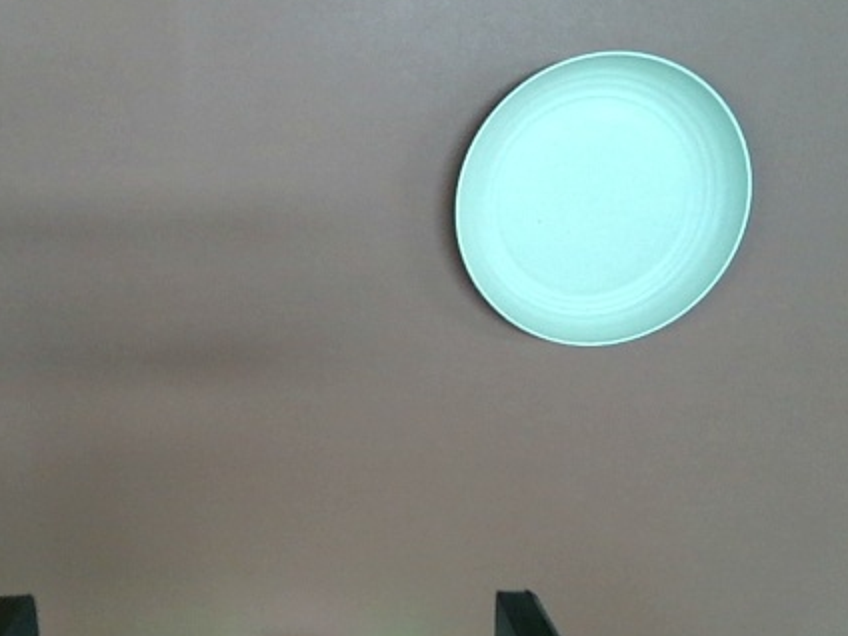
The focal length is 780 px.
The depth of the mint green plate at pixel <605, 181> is 59.9 centimeters.
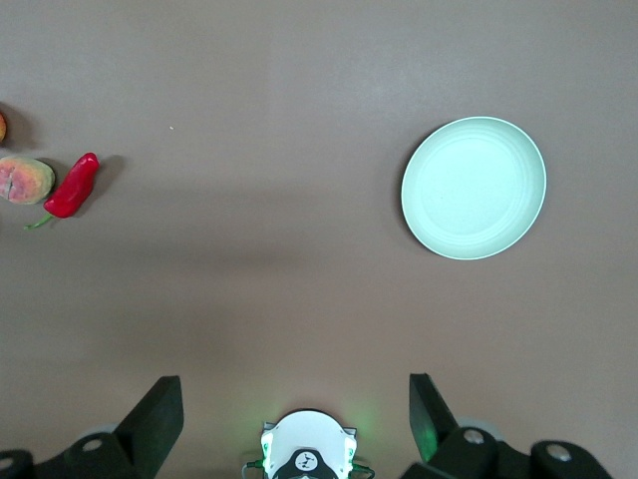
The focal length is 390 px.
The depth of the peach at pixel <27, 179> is 57.9 centimeters.
